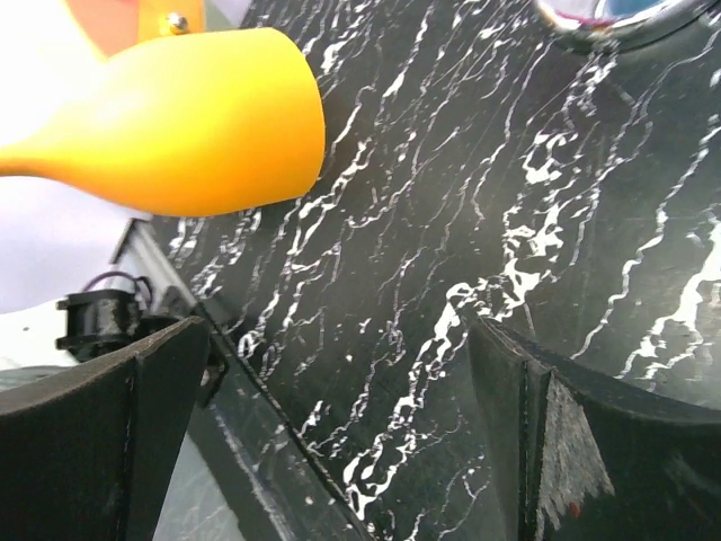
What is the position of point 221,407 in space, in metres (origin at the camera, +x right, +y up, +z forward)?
(-0.165, -0.157, 0.521)

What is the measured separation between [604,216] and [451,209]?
0.120 meters

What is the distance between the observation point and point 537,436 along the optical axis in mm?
96

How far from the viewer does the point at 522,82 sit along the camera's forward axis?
360 millimetres

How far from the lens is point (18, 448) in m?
0.063

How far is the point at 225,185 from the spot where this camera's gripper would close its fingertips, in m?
0.089

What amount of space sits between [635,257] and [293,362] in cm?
32.1

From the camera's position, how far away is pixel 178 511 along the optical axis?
53.3 centimetres

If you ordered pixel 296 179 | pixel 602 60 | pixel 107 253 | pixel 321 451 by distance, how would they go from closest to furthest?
pixel 296 179, pixel 602 60, pixel 321 451, pixel 107 253

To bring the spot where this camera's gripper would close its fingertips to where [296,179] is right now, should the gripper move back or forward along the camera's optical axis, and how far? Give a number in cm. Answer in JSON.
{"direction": "forward", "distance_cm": 7.1}

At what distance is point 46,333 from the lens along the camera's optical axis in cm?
46.1

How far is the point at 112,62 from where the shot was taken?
178 mm

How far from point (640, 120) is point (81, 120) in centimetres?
32.7

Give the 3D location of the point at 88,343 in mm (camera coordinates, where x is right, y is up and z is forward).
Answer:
(-288, -72, 464)

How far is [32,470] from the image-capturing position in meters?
0.066

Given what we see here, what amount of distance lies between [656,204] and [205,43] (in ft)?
0.912

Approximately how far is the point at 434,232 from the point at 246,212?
0.285m

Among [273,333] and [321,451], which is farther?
[273,333]

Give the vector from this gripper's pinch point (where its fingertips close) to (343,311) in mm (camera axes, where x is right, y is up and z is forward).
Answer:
(-10, -19, 281)

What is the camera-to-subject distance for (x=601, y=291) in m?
0.292

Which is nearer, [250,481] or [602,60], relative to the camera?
[602,60]

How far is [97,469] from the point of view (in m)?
0.083

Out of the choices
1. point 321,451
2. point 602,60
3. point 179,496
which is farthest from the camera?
point 179,496

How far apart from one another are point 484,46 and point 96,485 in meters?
0.423

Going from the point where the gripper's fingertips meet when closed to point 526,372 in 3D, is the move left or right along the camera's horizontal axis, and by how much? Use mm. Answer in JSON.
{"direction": "right", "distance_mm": 46}

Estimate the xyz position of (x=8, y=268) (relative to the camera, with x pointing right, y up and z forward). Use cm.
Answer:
(-56.2, 0.9, 69.8)
